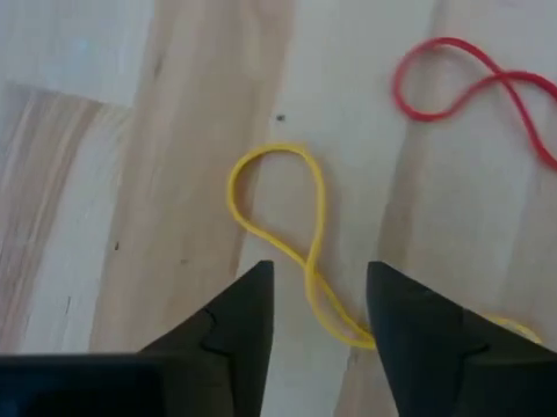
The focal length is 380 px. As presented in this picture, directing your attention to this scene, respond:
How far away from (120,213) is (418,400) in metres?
0.10

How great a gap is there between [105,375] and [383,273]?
0.07m

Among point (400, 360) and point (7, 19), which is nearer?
point (400, 360)

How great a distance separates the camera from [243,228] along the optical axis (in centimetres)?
12.4

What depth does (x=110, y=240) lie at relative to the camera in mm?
123

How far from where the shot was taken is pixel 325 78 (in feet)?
0.40

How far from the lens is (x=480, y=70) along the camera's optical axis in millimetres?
121

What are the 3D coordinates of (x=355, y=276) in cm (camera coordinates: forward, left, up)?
(12.6, -2.6, -2.3)

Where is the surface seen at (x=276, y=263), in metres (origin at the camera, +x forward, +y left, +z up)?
(0.125, 0.001, -0.018)

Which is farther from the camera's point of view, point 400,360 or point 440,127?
point 440,127

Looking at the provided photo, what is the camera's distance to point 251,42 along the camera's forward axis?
11.9cm

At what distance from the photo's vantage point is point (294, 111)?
121 mm

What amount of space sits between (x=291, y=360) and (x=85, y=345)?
70mm

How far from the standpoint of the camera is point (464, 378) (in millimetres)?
58

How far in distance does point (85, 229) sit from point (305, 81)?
8.6 centimetres

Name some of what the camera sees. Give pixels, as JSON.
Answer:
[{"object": "yellow rubber band", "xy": [288, 226]}]

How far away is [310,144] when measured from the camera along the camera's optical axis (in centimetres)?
12.2
